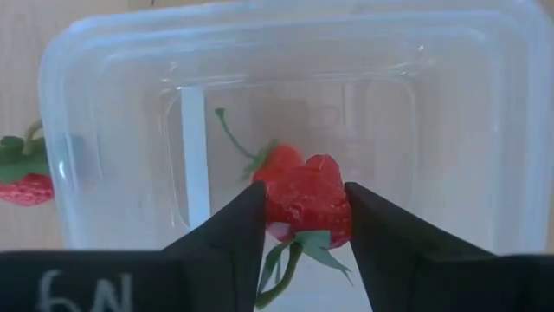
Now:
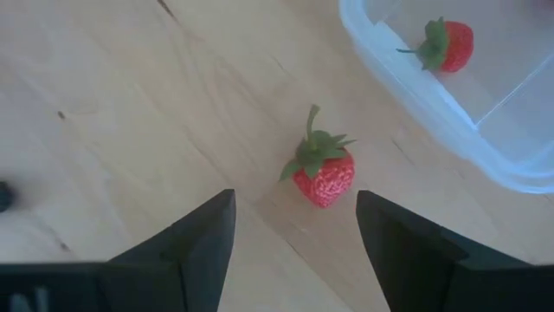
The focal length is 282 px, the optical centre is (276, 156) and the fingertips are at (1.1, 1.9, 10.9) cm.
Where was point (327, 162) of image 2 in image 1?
[31, 176]
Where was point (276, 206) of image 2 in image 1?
out of view
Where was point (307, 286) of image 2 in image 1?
out of view
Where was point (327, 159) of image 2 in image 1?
[32, 173]
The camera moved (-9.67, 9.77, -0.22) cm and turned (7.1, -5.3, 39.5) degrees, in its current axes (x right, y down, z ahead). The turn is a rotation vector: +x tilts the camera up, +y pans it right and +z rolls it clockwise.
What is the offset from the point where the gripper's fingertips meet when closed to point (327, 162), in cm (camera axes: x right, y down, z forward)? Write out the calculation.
In image 1: (31, 176)
Lens distortion: small
Without the rotation = (31, 176) rotated by (-7.1, 5.3, -39.5) degrees = (138, 348)
Shift in x = 138 - 327 = -189 px
Pixels from centre = 138 - 276 = -138 px
Depth = (focal length * move right - pixels from centre * move ahead) / shift = (282 * (-9.67) - (-138) * (-0.22)) / (-189) = (-2726.94 - 30.36) / (-189) = -2757.3 / (-189) = 14.6 cm
Right of the camera = (x - centre x) * depth / focal length = (327 - 276) * 14.6 / 282 = 2.6 cm
Down from the camera = (y - centre y) * depth / focal length = (162 - 156) * 14.6 / 282 = 0.3 cm
From the fingertips = (right, down, depth) - fingertips = (2.6, 0.3, 14.6) - (1.1, 1.9, 10.9) = (1.5, -1.6, 3.7) cm
Is that point where the fingertips would close? no
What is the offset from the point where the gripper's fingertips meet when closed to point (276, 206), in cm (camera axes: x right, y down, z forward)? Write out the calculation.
In image 1: out of view, so can't triangulate
Depth ~ 16.2 cm
Right of the camera = (x - centre x) * depth / focal length = (276 - 276) * 16.2 / 282 = 0.0 cm
Down from the camera = (y - centre y) * depth / focal length = (206 - 156) * 16.2 / 282 = 2.9 cm
From the fingertips = (right, down, depth) - fingertips = (0.0, 2.9, 16.2) - (1.1, 1.9, 10.9) = (-1.1, 1.0, 5.3) cm
Is that point where the fingertips would close? no
